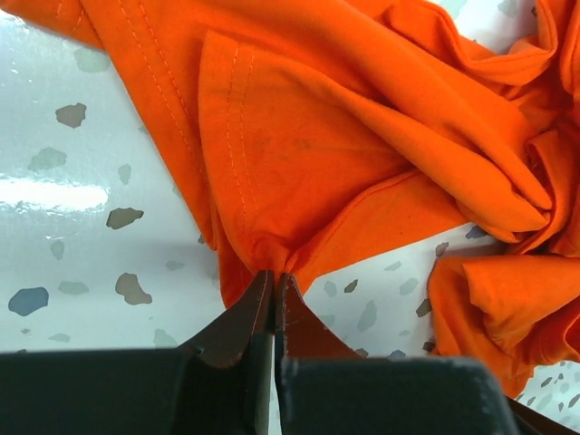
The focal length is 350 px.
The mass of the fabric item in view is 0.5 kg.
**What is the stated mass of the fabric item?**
0.5 kg

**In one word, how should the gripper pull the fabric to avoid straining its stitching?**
Gently

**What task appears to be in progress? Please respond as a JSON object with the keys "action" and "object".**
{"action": "grasping or manipulating", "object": "fabric"}

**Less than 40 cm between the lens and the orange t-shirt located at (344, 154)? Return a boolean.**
True

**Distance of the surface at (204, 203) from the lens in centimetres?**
Estimated at 15.9 cm.

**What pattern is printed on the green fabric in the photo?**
The fabric is plain orange.

